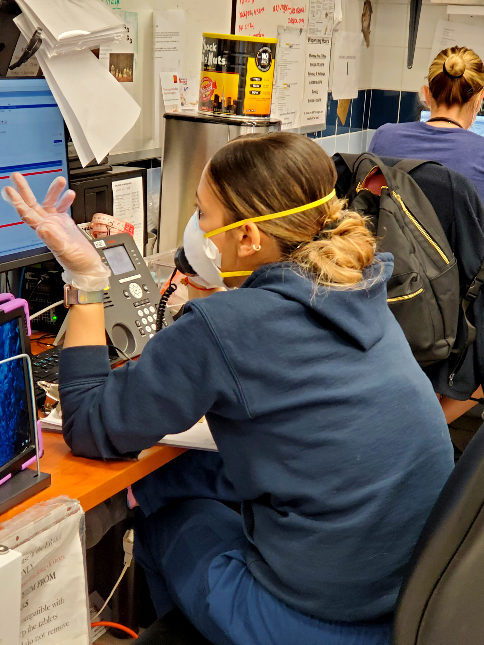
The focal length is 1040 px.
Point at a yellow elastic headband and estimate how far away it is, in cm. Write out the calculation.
Location: (269, 217)
Edges: (203, 236), (335, 191)
Apparent size = sqrt((335 - 203)**2 + (236 - 191)**2) = 139 px
Real size ~ 18.1 cm
Distance = focal length * real size / apparent size = 1040 * 18.1 / 139 = 135.4 cm
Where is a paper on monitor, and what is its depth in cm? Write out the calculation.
Location: (88, 100)
Edges: (22, 16), (115, 144)
Apparent size = sqrt((115 - 22)**2 + (144 - 16)**2) = 158 px
Real size ~ 26.2 cm
Distance = focal length * real size / apparent size = 1040 * 26.2 / 158 = 172.5 cm
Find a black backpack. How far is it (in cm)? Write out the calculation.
Location: (412, 255)
Edges: (371, 154), (452, 377)
Apparent size = sqrt((452 - 371)**2 + (377 - 154)**2) = 237 px
Real size ~ 43.7 cm
Distance = focal length * real size / apparent size = 1040 * 43.7 / 237 = 191.8 cm
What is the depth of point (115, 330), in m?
1.65
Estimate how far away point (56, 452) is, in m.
1.39
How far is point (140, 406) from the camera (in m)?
1.29
